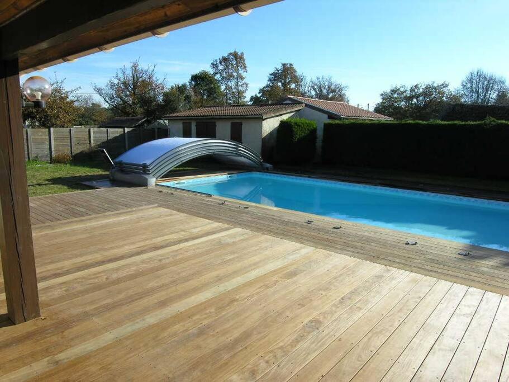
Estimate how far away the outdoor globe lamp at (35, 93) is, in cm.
268.2
